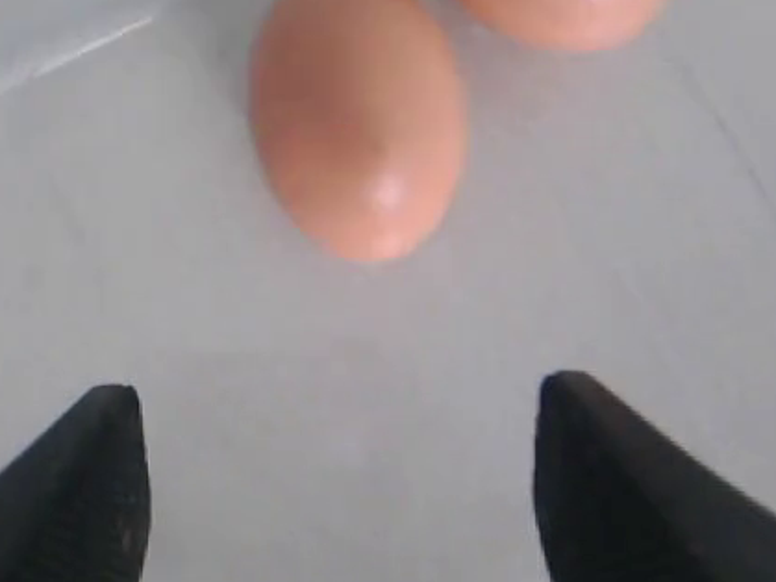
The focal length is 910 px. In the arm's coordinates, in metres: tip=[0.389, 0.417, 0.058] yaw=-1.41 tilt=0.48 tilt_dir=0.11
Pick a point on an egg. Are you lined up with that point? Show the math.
Egg: pixel (356, 84)
Going straight down, the gripper lands at: (315, 391)
Offset right in the image: about 0.006 m
Offset up in the image: about 0.060 m
Image right, in the arm's axes = (cos(yaw), sin(yaw)) = (cos(-1.41), sin(-1.41)) = (0.160, -0.987)
Image up, in the arm's axes = (-sin(yaw), cos(yaw)) = (0.987, 0.160)
Move = offset right * image right + offset up * image up = 0.006 * (0.160, -0.987) + 0.060 * (0.987, 0.160) = (0.060, 0.004) m
New position = tip + move = (0.389, 0.417) + (0.060, 0.004) = (0.449, 0.421) m
Distance to move = sqrt(0.060^2 + 0.004^2) = 0.060 m
Lined up (within 0.02 m)? 0.060 >= 0.02, so no
